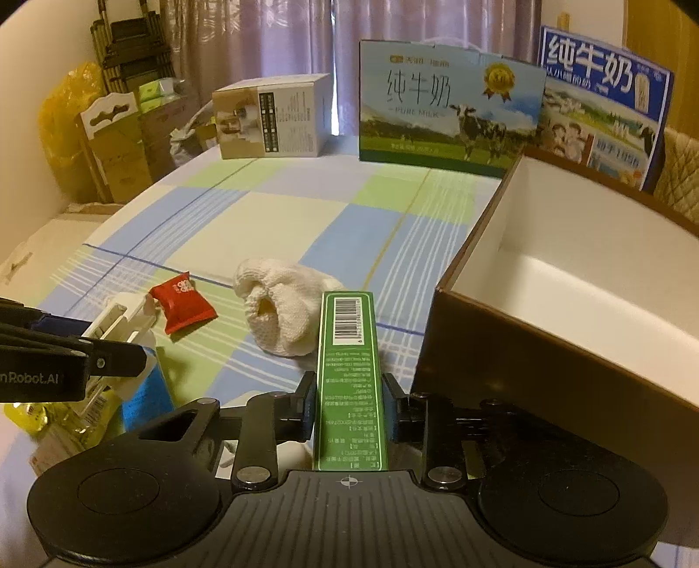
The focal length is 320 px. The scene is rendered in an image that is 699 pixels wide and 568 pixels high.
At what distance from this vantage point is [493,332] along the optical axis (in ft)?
0.317

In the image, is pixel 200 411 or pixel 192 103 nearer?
pixel 200 411

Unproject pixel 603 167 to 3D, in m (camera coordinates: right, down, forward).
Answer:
(0.400, -0.209, 0.363)

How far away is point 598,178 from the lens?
218 millimetres

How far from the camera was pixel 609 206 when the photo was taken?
0.732ft

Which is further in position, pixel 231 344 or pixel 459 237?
pixel 459 237

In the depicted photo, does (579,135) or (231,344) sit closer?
(231,344)

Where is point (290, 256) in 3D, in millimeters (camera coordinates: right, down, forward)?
(-57, -44, 317)

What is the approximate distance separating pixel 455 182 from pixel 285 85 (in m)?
0.304

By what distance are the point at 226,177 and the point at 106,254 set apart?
22.6 centimetres

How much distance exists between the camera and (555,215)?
0.267 m

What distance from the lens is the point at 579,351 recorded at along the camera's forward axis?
0.080 metres

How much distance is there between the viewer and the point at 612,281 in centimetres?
26.0

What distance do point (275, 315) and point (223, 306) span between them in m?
0.081

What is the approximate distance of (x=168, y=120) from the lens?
0.950m

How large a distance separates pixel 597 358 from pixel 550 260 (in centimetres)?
26.6

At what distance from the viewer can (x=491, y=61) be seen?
13.15 inches

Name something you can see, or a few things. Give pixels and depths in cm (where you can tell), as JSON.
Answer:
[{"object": "yellow packet", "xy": [26, 413]}, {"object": "open brown box", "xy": [581, 288], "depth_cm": 27.6}, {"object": "long green carton", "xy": [349, 371], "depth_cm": 13.8}]
